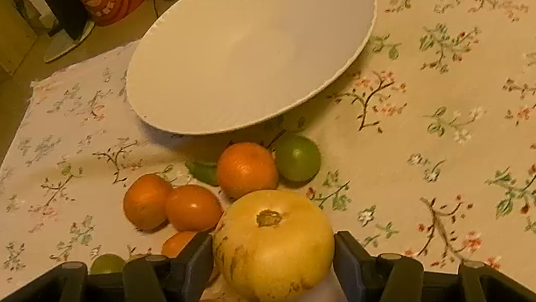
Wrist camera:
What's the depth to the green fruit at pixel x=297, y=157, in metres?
Roughly 0.224 m from the viewpoint.
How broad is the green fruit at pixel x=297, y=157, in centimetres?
Maybe 2.7 cm.
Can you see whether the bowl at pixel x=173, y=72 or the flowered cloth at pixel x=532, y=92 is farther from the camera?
The bowl is the more distant one.
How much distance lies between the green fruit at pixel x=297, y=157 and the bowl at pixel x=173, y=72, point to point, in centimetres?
15.2 cm
